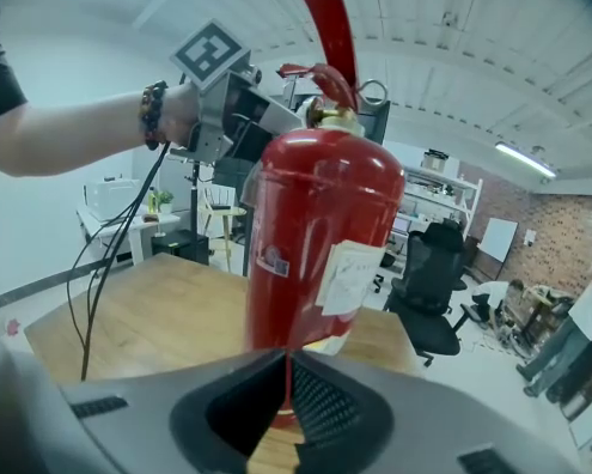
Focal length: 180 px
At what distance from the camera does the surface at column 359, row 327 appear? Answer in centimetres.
49.2 centimetres.
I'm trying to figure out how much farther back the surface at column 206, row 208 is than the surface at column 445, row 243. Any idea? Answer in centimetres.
64.4 centimetres.
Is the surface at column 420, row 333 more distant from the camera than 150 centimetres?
No.
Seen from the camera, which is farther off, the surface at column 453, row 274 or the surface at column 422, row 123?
The surface at column 422, row 123.
